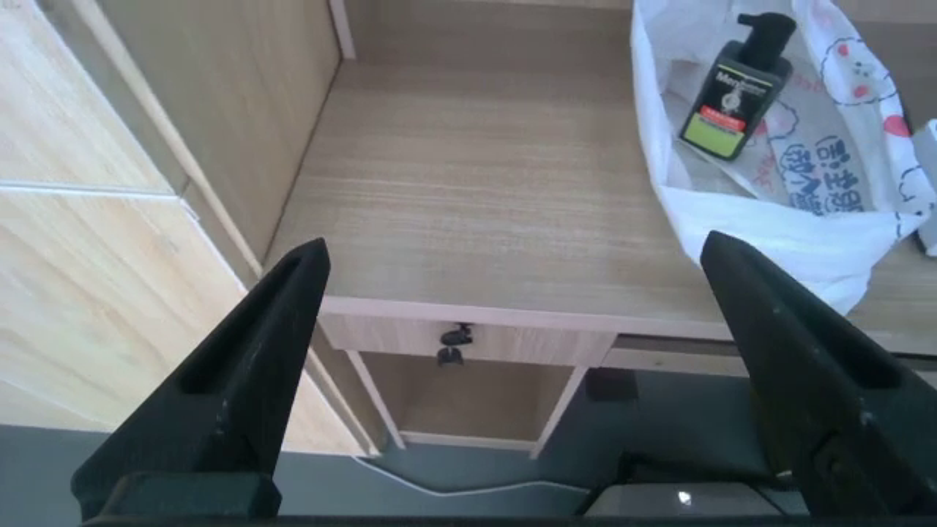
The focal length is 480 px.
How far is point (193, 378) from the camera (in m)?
0.085
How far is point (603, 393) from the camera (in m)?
1.029
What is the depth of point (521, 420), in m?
0.899
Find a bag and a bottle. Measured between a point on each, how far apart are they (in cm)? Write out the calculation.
Bag: at (822, 195), depth ~ 43.5 cm
Bottle: at (750, 73), depth ~ 40.6 cm
Gap across the image ~ 12.9 cm
Depth gap = 43.5 - 40.6 = 2.9 cm
Straight-line distance = sqrt(gap across the image**2 + depth gap**2) = sqrt(12.9**2 + 2.9**2) = 13.2 cm
